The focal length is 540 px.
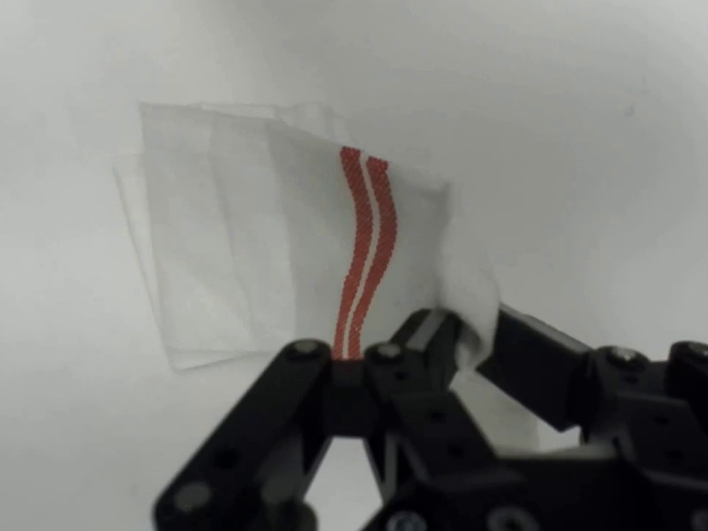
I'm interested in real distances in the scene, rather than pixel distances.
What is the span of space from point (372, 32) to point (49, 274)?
0.870 feet

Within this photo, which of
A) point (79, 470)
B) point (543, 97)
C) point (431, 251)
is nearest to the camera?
point (431, 251)

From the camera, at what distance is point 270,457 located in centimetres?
9.2

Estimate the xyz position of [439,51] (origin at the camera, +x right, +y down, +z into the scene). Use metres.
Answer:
(0.052, -0.131, 0.331)

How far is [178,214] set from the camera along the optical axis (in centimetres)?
35.4

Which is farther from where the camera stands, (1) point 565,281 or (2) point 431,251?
(1) point 565,281

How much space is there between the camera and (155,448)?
39.5 centimetres

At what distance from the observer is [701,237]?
349 millimetres

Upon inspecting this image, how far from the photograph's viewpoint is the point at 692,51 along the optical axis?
1.069 feet

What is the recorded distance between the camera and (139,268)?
1.203ft

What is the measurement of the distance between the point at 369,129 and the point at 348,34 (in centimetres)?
5.8

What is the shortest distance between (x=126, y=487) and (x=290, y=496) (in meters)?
0.375

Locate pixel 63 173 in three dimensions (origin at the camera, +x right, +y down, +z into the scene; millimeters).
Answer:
(-188, -60, 355)

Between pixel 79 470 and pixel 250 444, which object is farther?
pixel 79 470

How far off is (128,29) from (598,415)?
0.344 metres

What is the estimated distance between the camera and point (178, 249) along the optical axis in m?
0.359

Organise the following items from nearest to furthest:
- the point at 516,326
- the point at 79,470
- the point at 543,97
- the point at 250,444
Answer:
the point at 250,444 → the point at 516,326 → the point at 543,97 → the point at 79,470

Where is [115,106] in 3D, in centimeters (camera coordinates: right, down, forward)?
(-15.0, -10.0, 34.4)

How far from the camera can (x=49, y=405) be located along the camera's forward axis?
38.9 centimetres

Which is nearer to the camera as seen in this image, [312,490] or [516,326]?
[312,490]

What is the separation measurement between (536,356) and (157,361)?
31.2cm

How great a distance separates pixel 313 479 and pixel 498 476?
32mm

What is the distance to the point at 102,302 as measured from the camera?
0.372m
